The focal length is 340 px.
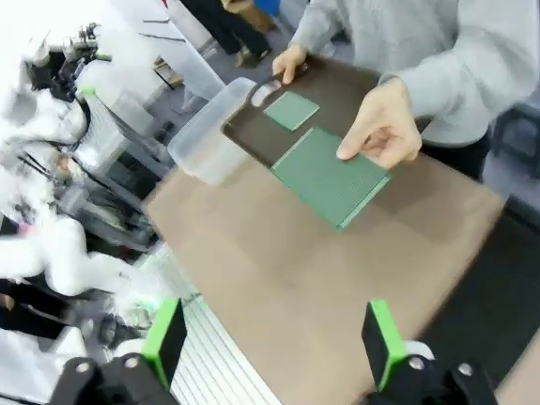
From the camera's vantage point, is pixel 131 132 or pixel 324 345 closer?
pixel 324 345

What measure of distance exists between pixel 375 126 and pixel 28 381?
1.183 meters

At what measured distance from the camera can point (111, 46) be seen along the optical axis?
2515mm

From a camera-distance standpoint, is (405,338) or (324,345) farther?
(324,345)

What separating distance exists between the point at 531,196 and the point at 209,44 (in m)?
3.171

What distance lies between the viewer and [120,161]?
96.79 inches

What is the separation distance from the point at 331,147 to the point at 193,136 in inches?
27.84

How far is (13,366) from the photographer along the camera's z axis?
0.783m

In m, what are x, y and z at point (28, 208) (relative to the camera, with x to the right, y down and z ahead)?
(-1.710, 0.027, 1.953)

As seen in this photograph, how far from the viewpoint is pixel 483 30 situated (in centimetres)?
38.1

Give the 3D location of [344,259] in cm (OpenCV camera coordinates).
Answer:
(15.2, 11.7, 67.2)

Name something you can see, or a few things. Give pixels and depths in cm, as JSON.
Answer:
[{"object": "hand-held PCB", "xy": [330, 178], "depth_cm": 37.4}]

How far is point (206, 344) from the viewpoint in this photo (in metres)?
0.890

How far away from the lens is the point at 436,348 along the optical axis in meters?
0.486

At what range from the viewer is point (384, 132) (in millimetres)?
384

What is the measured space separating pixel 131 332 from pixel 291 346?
0.632m

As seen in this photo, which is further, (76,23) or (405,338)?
(76,23)

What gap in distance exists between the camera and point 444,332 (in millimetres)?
491
